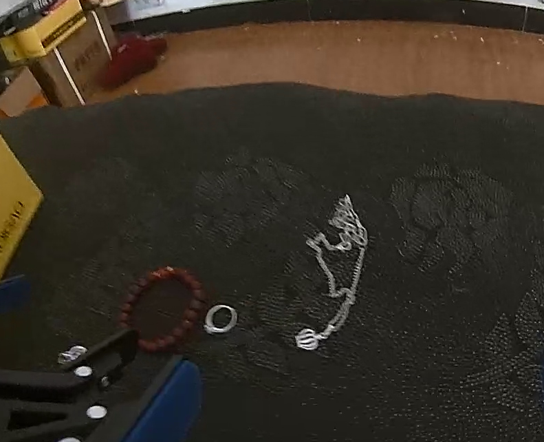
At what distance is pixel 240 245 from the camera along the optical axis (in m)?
0.306

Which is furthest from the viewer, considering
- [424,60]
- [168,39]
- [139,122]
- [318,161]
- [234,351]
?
[168,39]

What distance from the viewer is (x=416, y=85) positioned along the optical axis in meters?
1.109

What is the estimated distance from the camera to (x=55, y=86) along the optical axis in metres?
1.311

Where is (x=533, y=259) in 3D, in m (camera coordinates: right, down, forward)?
(0.173, 0.025, 0.243)

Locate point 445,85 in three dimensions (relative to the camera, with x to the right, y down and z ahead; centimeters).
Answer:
(47.8, -39.6, 108.9)

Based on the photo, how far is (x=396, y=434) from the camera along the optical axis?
0.200m

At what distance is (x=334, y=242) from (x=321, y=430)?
0.127 m

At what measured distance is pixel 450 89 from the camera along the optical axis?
107.2cm

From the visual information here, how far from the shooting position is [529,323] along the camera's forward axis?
0.218m

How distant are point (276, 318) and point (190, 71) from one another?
1314 mm

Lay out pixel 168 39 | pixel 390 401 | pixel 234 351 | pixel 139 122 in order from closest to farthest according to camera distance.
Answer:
pixel 390 401
pixel 234 351
pixel 139 122
pixel 168 39

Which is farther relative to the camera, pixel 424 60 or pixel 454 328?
pixel 424 60

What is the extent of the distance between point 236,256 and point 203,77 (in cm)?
119.3

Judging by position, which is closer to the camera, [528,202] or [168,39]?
[528,202]

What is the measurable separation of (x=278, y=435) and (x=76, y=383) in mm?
117

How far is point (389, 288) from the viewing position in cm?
25.8

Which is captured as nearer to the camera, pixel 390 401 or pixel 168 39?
pixel 390 401

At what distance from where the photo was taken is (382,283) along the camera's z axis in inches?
10.29

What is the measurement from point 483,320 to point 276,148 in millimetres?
222

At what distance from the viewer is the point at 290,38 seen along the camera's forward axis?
1.409 meters

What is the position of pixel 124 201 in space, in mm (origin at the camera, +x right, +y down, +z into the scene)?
(-134, -18, 367)

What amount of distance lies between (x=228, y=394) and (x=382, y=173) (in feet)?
0.651
